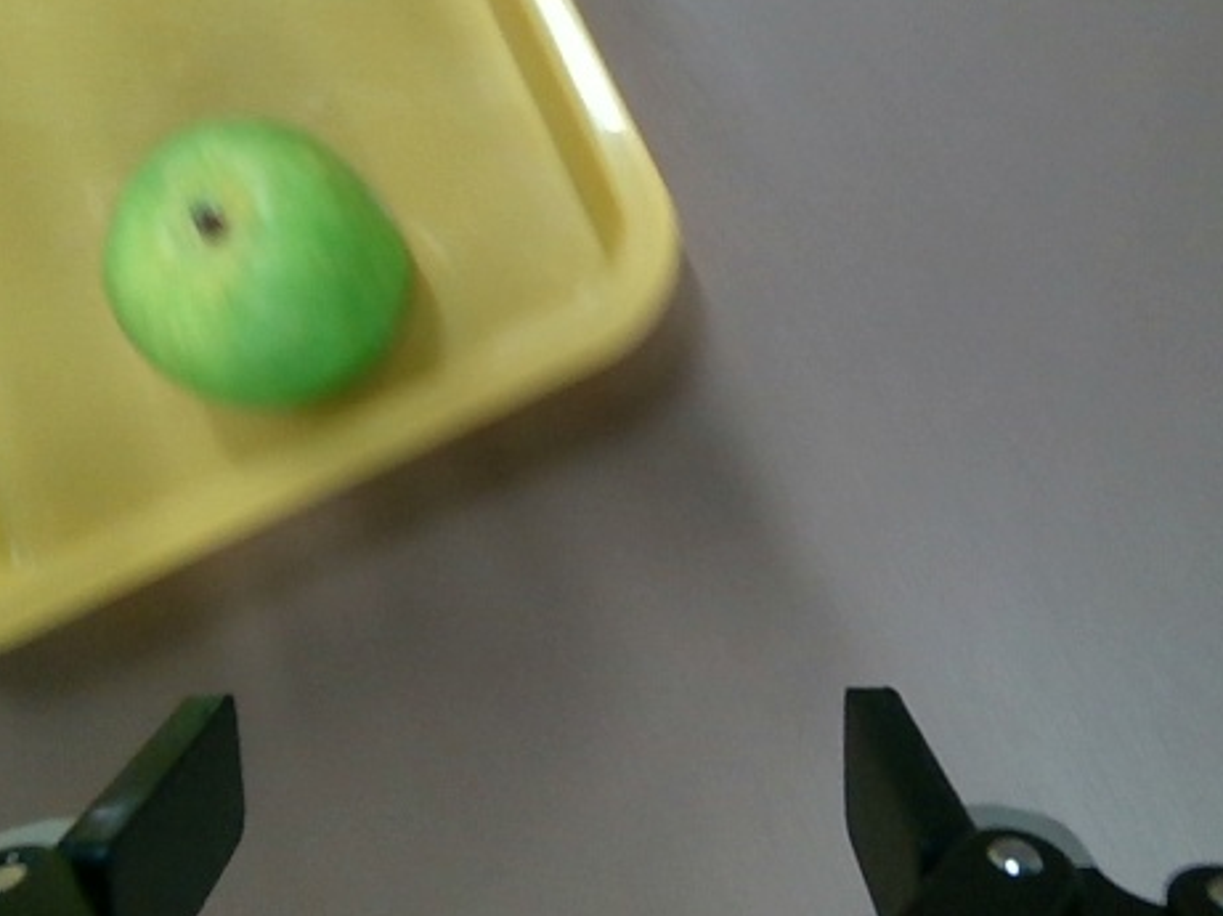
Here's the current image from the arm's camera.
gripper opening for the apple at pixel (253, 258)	7.0 centimeters
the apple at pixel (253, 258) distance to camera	25.0 centimeters
